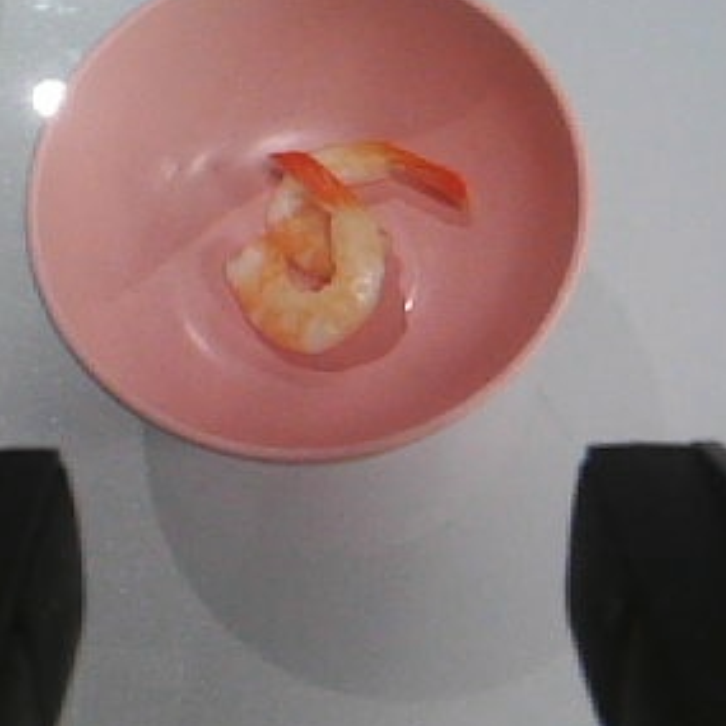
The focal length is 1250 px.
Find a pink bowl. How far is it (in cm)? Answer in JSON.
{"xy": [266, 54], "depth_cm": 34.2}
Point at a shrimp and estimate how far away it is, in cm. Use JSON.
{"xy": [306, 319], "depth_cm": 33.1}
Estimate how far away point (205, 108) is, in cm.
34.3
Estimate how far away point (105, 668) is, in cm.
31.3
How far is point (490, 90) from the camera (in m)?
0.327
